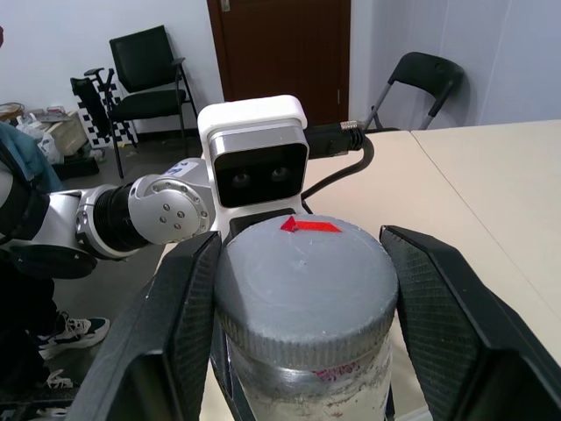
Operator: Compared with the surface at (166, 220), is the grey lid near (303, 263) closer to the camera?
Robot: Yes
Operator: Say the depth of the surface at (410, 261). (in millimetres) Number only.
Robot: 83
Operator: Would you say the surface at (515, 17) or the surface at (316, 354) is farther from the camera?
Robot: surface at (515, 17)
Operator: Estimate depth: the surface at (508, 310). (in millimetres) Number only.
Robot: 62
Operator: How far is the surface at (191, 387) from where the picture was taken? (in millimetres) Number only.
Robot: 66
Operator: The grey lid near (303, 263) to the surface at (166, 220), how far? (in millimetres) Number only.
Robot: 194
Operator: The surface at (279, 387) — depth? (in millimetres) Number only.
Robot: 79
